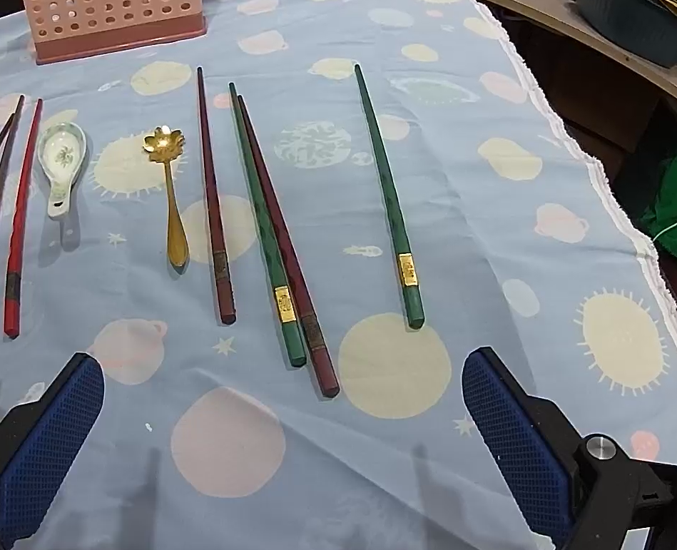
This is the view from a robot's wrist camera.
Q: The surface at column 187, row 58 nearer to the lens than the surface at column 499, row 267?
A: no
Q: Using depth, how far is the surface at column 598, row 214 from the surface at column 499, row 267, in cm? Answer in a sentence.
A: The distance from the surface at column 598, row 214 to the surface at column 499, row 267 is 10 cm.
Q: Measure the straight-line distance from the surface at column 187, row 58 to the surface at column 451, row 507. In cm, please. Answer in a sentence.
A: The surface at column 451, row 507 lies at a distance from the surface at column 187, row 58 of about 39 cm.
